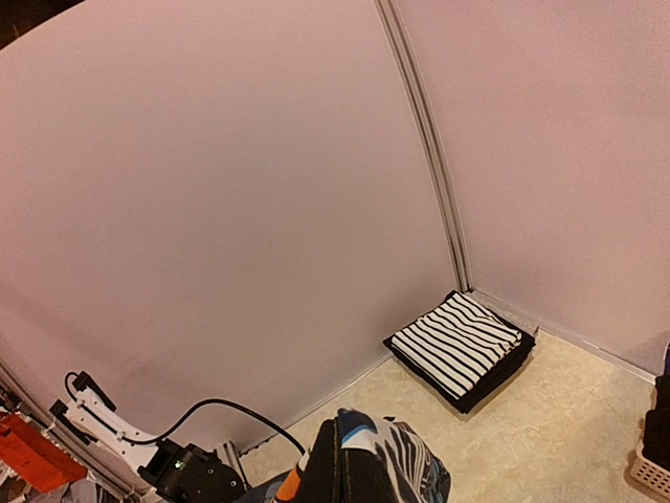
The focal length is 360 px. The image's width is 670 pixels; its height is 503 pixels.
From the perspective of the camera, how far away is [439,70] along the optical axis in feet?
2.08

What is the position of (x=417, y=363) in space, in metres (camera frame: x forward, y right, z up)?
(0.685, 0.162, -0.227)

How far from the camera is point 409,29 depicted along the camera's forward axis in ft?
2.07

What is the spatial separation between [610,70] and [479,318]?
0.55 meters

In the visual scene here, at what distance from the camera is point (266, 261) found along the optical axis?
0.67m

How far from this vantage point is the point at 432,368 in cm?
65.3

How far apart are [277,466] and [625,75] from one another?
55.6 centimetres

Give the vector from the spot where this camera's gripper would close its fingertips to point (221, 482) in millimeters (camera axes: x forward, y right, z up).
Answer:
(202, -118, -181)

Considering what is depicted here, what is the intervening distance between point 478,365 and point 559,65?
0.54m

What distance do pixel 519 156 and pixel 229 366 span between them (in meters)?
0.69

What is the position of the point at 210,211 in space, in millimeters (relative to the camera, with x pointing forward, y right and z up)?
(593, -219, 68)

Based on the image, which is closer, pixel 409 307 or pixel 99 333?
pixel 99 333

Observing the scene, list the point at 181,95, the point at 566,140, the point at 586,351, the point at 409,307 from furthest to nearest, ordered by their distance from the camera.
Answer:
the point at 409,307 > the point at 586,351 > the point at 181,95 > the point at 566,140

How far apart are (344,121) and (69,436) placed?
34.87 inches

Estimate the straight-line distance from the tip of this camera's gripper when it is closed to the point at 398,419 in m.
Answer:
0.65

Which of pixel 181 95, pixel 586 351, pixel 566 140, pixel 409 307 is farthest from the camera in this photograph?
pixel 409 307

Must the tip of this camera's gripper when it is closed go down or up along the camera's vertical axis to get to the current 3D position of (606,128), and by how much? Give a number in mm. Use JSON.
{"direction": "up", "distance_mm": 231}

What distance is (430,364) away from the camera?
2.177 feet

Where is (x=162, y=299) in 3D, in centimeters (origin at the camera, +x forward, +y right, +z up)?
(58.8, -31.3, -8.8)

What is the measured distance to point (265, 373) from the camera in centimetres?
72.6

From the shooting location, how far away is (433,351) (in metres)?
0.69

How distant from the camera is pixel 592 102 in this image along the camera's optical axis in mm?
400

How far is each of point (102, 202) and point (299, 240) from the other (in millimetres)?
373

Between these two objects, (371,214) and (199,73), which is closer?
(199,73)

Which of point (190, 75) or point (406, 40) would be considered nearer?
point (190, 75)

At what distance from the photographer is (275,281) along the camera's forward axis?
686 millimetres

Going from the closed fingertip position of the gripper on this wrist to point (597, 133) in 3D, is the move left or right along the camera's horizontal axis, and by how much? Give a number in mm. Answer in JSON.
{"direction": "right", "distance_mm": 390}
